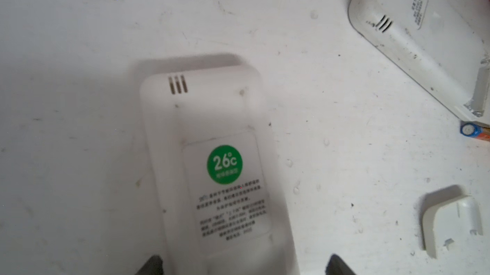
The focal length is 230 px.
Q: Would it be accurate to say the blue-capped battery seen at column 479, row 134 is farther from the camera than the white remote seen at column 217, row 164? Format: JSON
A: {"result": "yes"}
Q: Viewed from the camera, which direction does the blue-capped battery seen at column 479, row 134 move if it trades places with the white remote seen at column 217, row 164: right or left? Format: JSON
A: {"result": "left"}
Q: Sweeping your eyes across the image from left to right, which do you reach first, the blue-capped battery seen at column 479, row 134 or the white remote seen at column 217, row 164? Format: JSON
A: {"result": "the white remote"}
